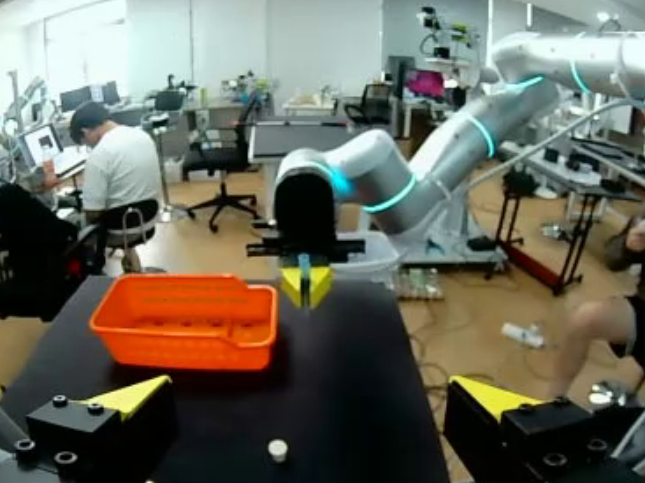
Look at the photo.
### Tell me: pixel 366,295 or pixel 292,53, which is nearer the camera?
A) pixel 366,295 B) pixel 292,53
A) pixel 366,295

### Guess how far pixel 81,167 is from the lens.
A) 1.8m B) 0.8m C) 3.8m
A) 1.8m

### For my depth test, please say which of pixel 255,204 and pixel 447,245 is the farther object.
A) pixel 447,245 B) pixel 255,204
B) pixel 255,204

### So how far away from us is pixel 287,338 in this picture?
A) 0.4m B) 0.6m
B) 0.6m

